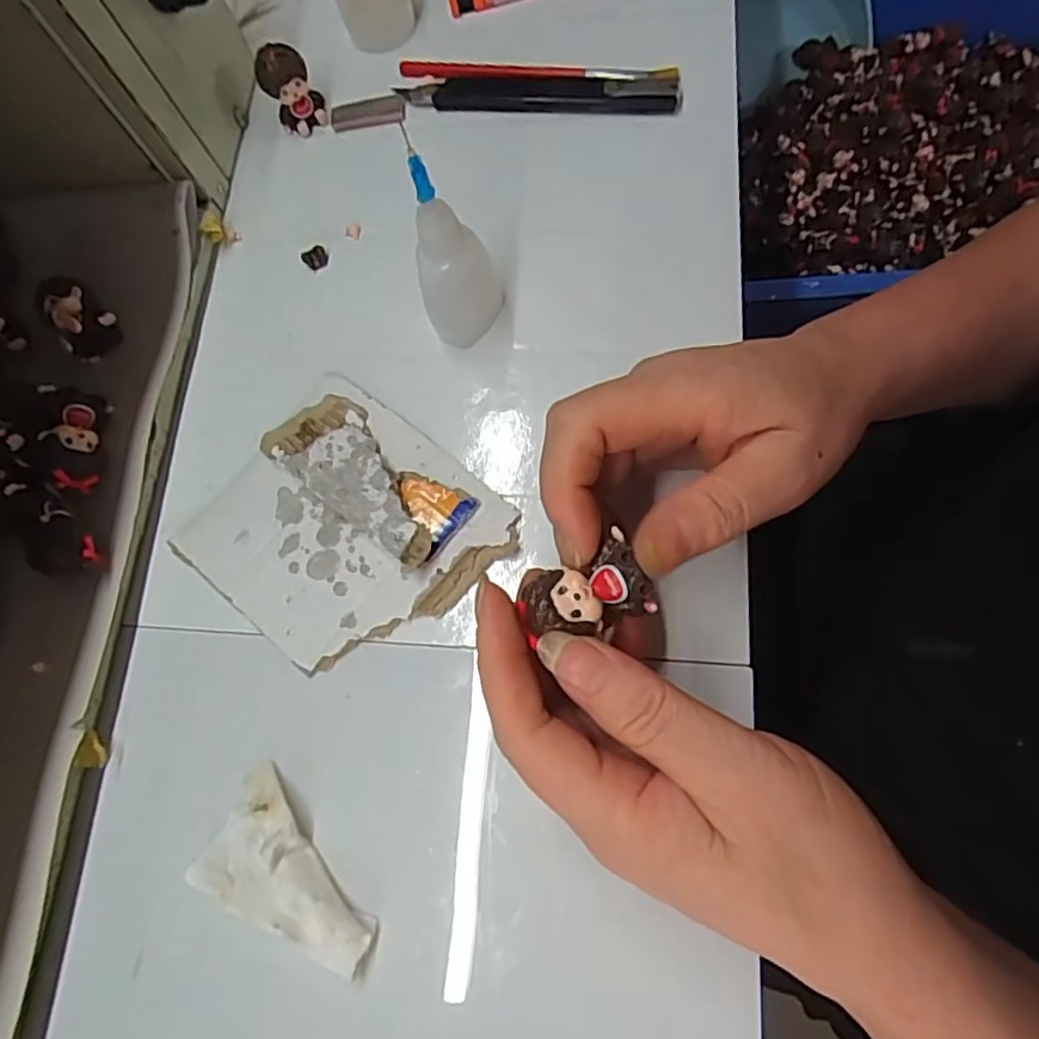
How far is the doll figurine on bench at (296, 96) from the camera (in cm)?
35.6
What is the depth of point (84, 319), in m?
0.302
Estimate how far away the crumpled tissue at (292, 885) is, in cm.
24.8
